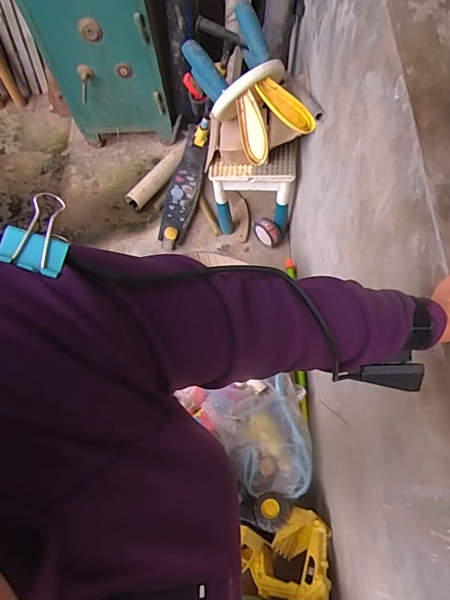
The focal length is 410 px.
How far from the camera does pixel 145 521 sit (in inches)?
9.47

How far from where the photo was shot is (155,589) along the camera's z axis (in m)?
0.25

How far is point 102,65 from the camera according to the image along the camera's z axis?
1.45 metres

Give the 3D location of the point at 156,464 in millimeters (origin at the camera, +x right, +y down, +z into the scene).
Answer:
(-42, 101, 251)

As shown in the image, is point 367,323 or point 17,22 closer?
point 367,323

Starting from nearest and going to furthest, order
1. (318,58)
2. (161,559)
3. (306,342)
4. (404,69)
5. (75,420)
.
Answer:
1. (75,420)
2. (161,559)
3. (306,342)
4. (404,69)
5. (318,58)

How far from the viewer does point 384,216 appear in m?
0.63

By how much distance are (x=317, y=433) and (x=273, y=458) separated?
0.439ft

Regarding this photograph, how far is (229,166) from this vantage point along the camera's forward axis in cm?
131.0

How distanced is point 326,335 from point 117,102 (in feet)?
5.09

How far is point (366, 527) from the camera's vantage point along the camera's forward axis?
70.1 centimetres

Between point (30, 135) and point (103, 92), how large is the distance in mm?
601

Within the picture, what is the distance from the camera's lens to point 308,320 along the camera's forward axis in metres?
0.32

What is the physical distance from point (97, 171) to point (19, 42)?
601 mm

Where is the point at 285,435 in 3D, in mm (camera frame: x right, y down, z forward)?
(156, 348, 1047)

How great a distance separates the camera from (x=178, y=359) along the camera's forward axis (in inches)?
11.03

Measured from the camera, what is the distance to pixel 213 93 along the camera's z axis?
1.20 metres

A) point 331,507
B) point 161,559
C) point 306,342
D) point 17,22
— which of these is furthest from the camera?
point 17,22

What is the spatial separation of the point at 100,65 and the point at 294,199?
2.744 ft

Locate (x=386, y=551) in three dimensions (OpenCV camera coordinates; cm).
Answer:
(24.2, 37.7, 61.0)

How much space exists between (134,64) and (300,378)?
122.9 centimetres

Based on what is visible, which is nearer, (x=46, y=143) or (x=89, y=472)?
(x=89, y=472)

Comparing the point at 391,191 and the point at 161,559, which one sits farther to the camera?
the point at 391,191
